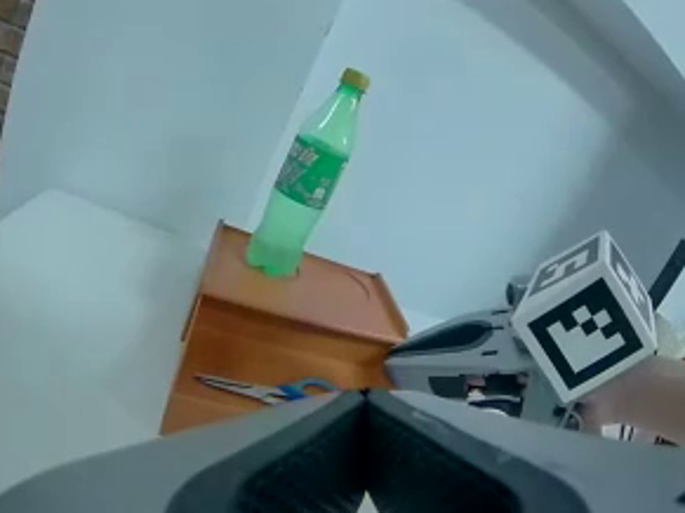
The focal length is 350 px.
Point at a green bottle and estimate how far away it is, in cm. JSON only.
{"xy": [321, 149], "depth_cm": 34.5}
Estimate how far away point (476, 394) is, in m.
0.235
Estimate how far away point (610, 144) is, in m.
0.810
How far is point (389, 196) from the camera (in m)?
0.748
